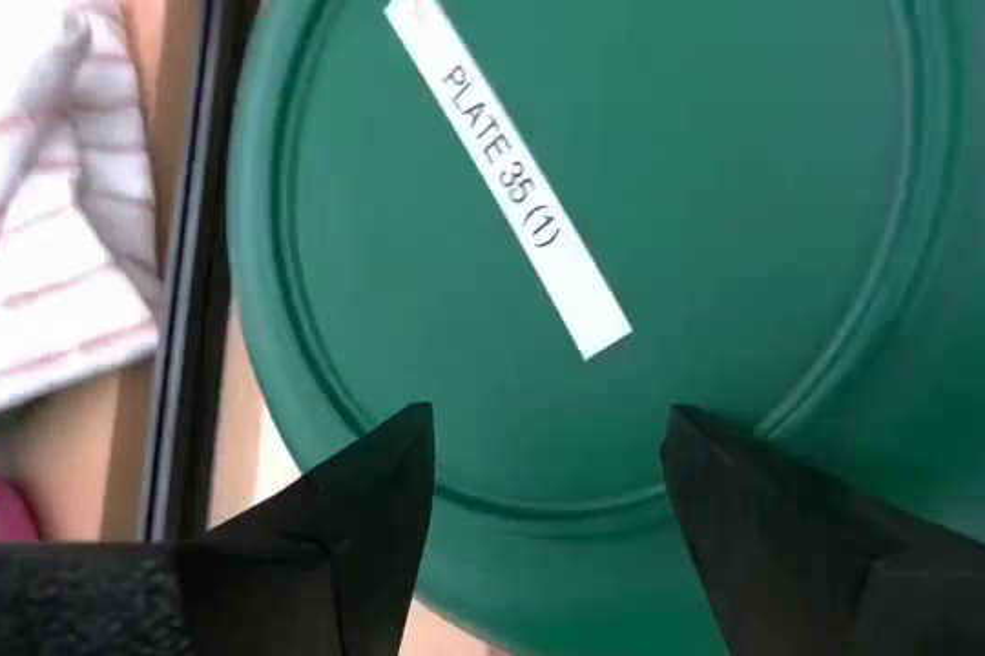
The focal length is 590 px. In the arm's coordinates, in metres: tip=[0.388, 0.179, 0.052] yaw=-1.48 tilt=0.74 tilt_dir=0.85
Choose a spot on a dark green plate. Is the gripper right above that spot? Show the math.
Dark green plate: at (715, 183)
Spot straight below the gripper: (570, 436)
Gap right in the image ≈ 0.032 m
Gap up in the image ≈ 0.046 m
Image right, in the arm's axes = (cos(yaw), sin(yaw)) = (cos(-1.48), sin(-1.48)) = (0.091, -0.996)
Image up, in the arm's axes = (-sin(yaw), cos(yaw)) = (0.996, 0.091)
Move = gap right * image right + gap up * image up = 0.032 * (0.091, -0.996) + 0.046 * (0.996, 0.091) = (0.049, -0.028) m
New position = tip + move = (0.388, 0.179) + (0.049, -0.028) = (0.437, 0.151) m
Length of the move = sqrt(0.049^2 + (-0.028)^2) = 0.056 m
Lined up (within 0.02 m)? 0.056 >= 0.02, so no
